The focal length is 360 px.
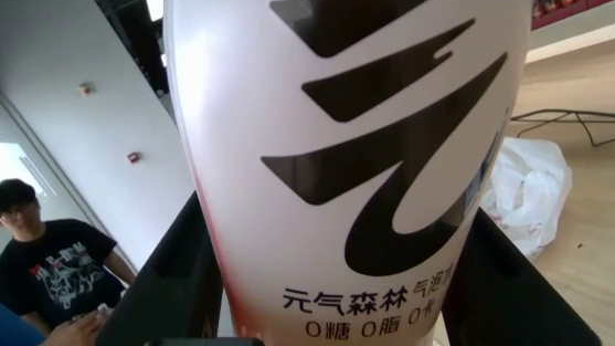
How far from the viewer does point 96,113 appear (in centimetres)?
351.0

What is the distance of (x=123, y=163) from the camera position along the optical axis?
3.574m

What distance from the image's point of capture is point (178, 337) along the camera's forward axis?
0.067 meters

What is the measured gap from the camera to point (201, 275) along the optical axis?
8.2cm

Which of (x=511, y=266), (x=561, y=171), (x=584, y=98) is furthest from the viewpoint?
(x=584, y=98)

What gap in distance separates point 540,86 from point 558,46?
0.203 metres

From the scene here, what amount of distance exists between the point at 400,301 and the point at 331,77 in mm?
49

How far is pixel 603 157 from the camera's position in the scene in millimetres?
541

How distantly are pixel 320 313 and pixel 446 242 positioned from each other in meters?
0.029

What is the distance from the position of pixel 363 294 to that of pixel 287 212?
0.024 meters

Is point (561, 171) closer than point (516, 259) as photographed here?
No

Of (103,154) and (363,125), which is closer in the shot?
(363,125)

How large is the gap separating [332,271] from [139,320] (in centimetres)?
4.0

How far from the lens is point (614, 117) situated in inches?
24.10

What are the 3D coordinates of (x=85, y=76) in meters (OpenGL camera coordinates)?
(-2.136, 0.923, -3.439)

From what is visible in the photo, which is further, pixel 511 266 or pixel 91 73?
pixel 91 73

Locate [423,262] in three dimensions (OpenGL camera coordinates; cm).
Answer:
(2.3, -1.8, -7.2)

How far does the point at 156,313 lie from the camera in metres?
0.072

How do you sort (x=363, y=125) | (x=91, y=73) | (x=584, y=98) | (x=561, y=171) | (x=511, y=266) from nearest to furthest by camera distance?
1. (x=363, y=125)
2. (x=511, y=266)
3. (x=561, y=171)
4. (x=584, y=98)
5. (x=91, y=73)

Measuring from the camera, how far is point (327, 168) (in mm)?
58

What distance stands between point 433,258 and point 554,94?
2.579 feet

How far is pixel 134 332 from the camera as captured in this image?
0.067 m

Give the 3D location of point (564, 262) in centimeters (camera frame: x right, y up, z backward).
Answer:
(28.6, -10.0, -40.4)
